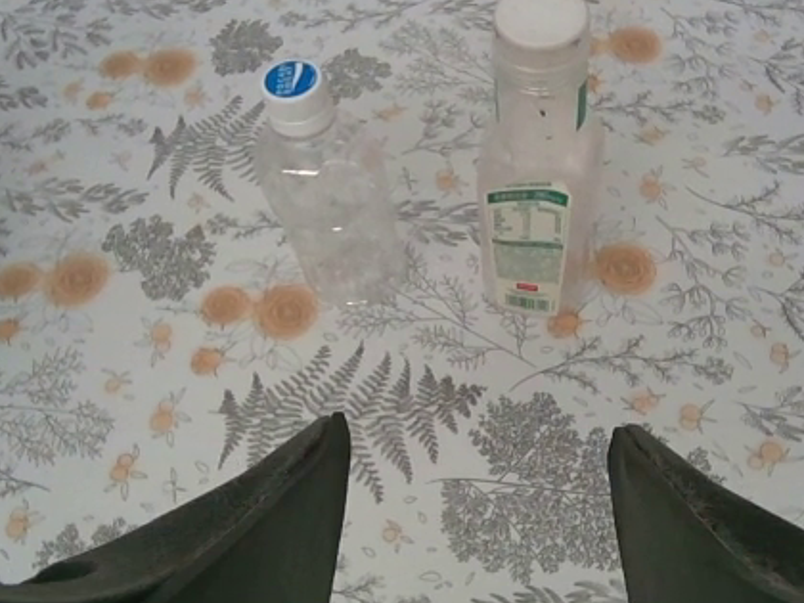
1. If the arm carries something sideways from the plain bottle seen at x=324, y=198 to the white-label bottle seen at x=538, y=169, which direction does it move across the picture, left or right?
right
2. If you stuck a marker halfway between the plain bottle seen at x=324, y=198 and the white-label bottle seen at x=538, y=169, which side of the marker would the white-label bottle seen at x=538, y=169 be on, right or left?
right
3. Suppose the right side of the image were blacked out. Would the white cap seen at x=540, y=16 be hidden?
yes
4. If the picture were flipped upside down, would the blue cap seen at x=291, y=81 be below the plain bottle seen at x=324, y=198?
yes
